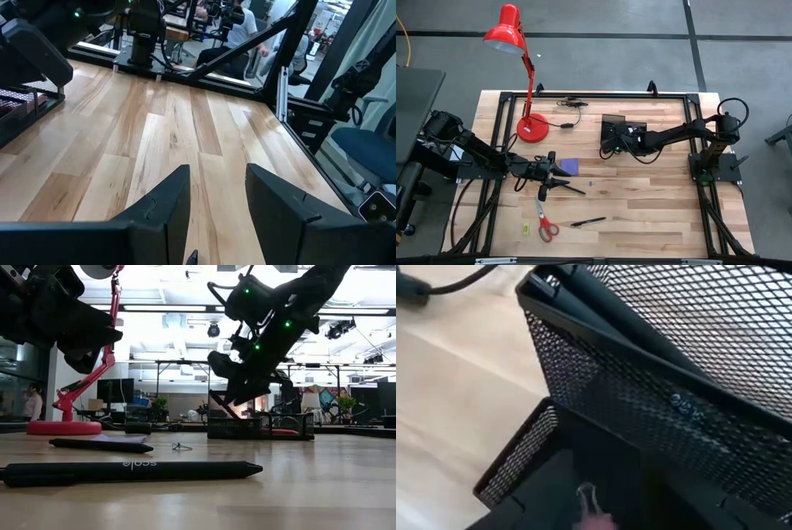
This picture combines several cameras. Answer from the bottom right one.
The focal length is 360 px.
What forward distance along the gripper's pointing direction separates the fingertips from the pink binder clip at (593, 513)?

0.043 meters.

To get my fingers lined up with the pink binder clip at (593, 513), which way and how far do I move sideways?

0.004 meters left.

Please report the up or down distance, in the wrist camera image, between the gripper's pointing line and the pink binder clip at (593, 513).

0.051 meters down.

